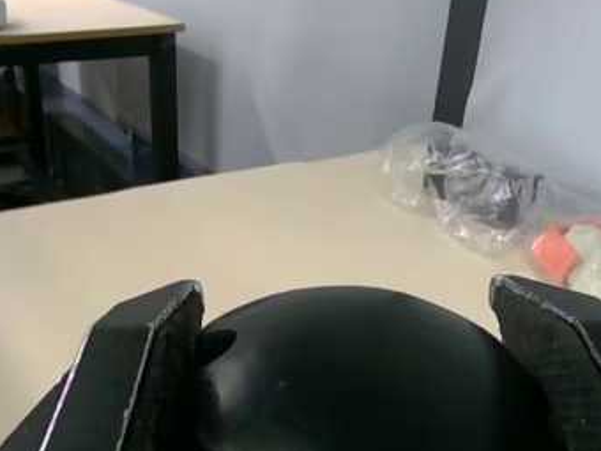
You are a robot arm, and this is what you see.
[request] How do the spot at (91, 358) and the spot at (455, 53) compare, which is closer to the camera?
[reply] spot at (91, 358)
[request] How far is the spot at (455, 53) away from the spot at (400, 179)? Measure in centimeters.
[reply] 30.2
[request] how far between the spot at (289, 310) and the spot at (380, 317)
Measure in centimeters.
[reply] 1.1
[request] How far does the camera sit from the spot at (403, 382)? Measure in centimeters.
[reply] 7.4
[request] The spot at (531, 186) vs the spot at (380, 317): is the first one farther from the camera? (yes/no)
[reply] Yes.
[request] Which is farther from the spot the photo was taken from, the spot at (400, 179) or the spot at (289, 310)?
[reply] spot at (400, 179)
